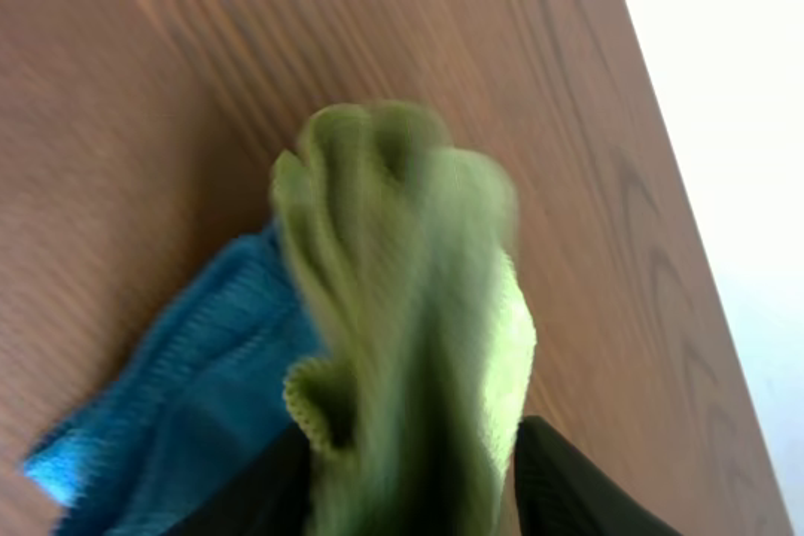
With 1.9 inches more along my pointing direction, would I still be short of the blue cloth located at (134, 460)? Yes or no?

no

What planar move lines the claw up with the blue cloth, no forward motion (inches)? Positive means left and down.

(+3.1, +1.6)

